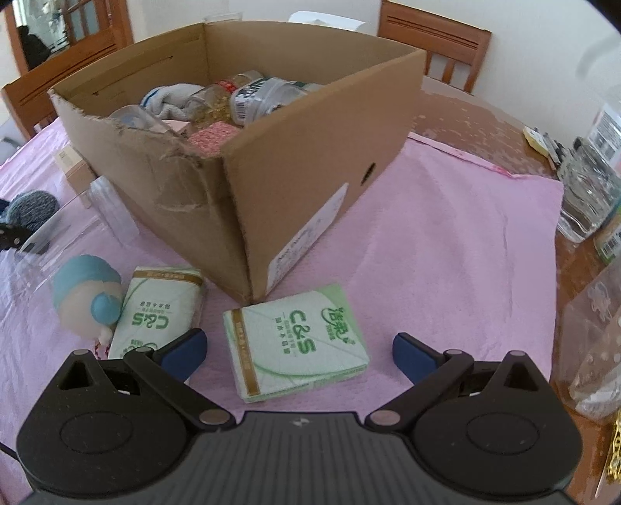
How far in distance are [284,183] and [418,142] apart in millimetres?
231

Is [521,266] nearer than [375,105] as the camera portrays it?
No

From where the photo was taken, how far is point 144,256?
0.18 metres

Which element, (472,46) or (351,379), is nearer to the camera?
(351,379)

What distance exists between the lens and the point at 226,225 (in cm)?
9.7

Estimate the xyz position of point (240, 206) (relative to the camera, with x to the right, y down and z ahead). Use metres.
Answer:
(-0.019, -0.019, 0.087)

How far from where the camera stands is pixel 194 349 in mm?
117

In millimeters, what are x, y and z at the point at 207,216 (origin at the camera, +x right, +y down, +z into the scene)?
(-33, -18, 97)

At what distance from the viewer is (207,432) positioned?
0.05m

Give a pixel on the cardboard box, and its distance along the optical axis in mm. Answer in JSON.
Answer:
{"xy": [311, 155], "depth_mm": 109}

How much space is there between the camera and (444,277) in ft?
0.57

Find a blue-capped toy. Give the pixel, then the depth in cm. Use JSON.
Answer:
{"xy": [87, 299], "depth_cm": 11.9}

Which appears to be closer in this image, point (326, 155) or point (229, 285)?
point (326, 155)

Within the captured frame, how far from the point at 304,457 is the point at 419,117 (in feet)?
1.25

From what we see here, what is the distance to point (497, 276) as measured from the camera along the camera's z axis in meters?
0.18

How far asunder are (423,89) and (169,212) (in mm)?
451

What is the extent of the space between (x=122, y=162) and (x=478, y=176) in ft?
0.97

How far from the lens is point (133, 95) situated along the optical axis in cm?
25.5

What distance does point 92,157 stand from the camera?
15.4 cm
